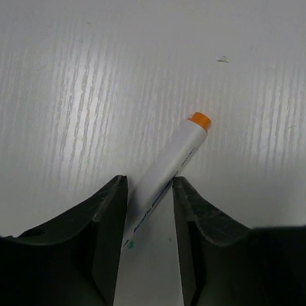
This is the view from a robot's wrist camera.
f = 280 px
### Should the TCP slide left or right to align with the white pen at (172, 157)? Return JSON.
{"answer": "right"}

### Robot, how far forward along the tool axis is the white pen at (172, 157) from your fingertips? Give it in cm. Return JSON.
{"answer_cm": 0.8}

